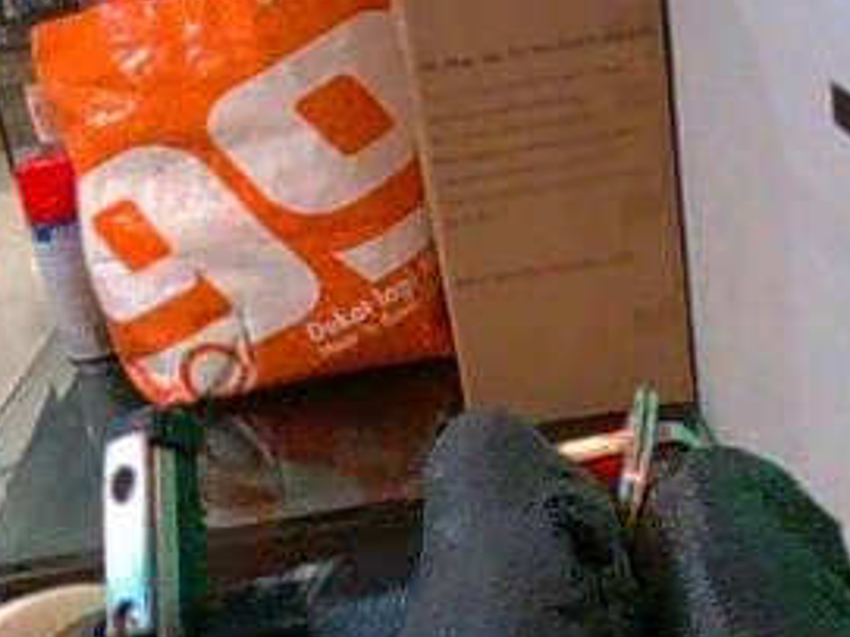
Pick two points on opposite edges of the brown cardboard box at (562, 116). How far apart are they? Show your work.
True size ≈ 16.4 cm
Edge pixels: (421, 135), (670, 103)
Apparent size = √((670 - 421)² + (135 - 103)²) = 251 px
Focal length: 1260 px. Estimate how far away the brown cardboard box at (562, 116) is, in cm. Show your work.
Distance = focal length · true size / apparent size = 1260 · 16.4 / 251 = 82.3 cm
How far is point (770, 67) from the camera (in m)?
0.582
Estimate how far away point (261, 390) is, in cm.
100.6
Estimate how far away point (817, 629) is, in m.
0.070
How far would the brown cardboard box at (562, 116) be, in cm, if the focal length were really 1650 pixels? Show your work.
Distance = focal length · true size / apparent size = 1650 · 16.4 / 251 = 107.8 cm
